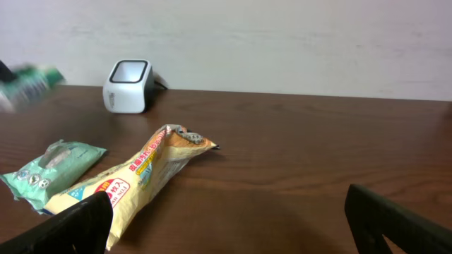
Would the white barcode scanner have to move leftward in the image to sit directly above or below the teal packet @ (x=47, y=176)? yes
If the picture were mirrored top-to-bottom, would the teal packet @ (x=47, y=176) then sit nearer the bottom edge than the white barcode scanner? no
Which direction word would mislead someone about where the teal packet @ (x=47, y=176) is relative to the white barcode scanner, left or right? right
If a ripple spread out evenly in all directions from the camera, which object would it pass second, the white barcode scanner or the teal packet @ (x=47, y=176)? the white barcode scanner
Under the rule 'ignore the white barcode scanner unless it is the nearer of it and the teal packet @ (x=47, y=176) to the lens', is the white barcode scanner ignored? yes
